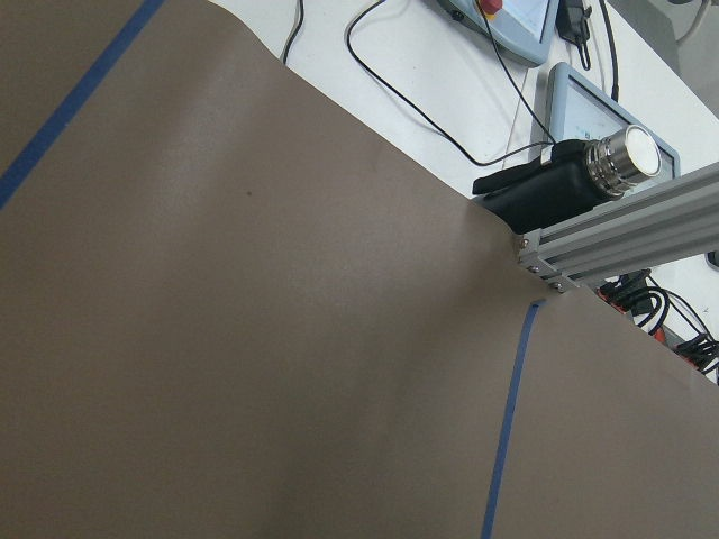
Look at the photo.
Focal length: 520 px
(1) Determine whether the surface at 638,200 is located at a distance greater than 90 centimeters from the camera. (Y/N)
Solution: N
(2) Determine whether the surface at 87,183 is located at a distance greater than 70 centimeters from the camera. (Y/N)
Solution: N
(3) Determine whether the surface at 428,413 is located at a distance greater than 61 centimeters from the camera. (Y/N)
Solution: N
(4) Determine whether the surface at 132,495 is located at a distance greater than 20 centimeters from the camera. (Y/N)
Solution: Y
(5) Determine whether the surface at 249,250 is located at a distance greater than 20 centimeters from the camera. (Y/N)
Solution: Y
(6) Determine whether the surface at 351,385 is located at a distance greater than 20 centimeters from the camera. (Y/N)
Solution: Y
